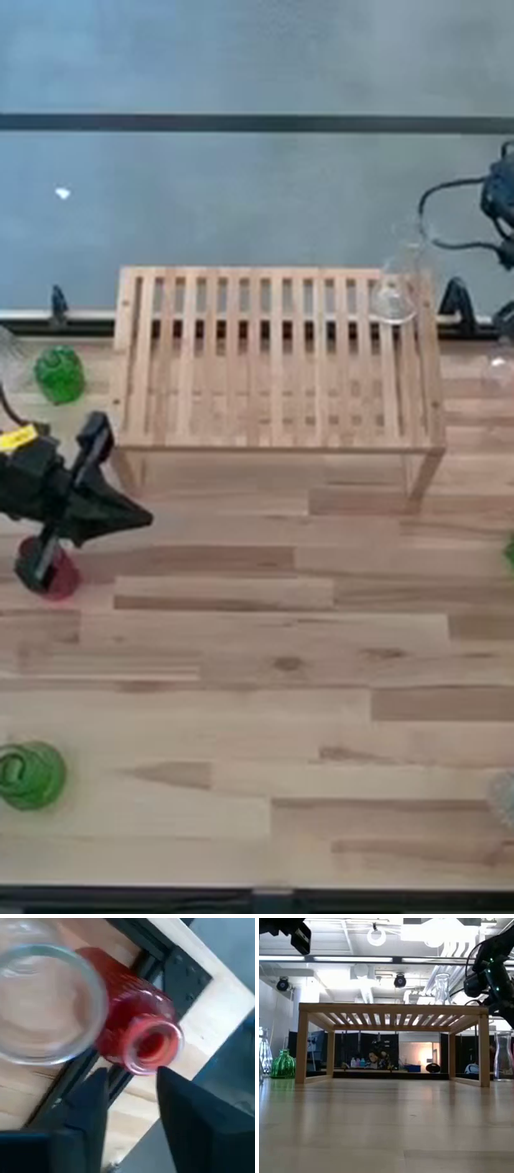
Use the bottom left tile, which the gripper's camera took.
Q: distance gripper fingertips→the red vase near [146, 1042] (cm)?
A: Straight-line range from the fingertips to the red vase near [146, 1042]: 3.2cm.
